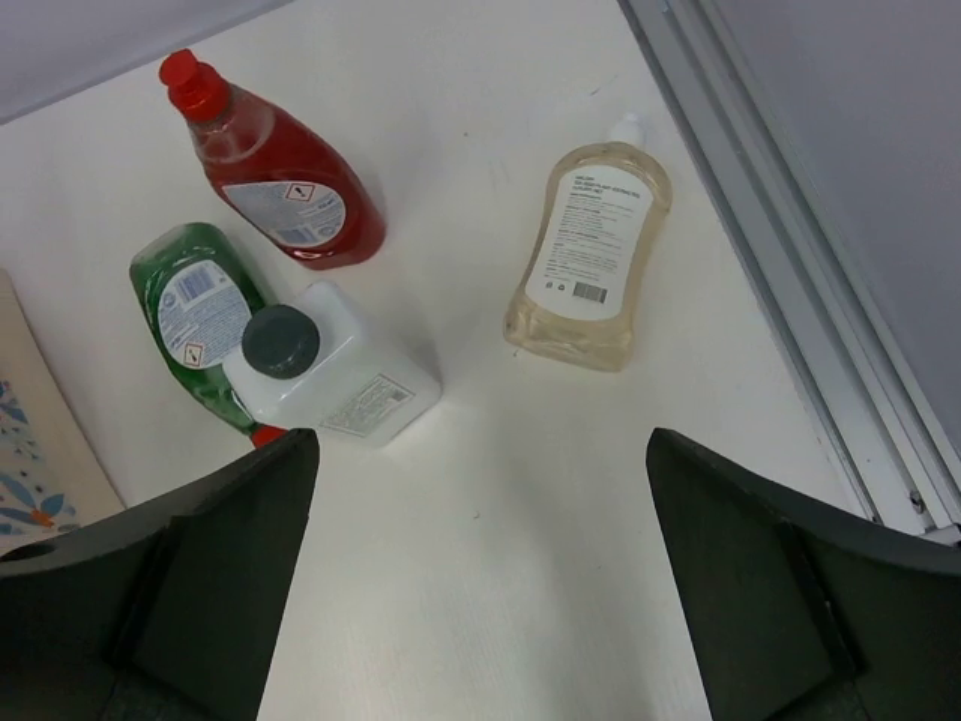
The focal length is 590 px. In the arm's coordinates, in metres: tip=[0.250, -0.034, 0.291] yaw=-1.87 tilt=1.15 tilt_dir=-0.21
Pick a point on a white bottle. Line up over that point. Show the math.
White bottle: at (338, 377)
Where the gripper would land: (558, 499)
Gap right in the image ≈ -0.103 m
Gap up in the image ≈ 0.057 m
Image right, in the arm's axes = (cos(yaw), sin(yaw)) = (cos(-1.87), sin(-1.87)) = (-0.295, -0.956)
Image up, in the arm's axes = (-sin(yaw), cos(yaw)) = (0.956, -0.295)
Move = gap right × image right + gap up × image up = -0.103 × (-0.295, -0.956) + 0.057 × (0.956, -0.295) = (0.085, 0.082) m
New position = tip + move = (0.250, -0.034) + (0.085, 0.082) = (0.335, 0.048) m
Length of the move = √(0.085² + 0.082²) = 0.118 m
Lined up before moving (within 0.02 m)? 0.118 ≥ 0.02, so no
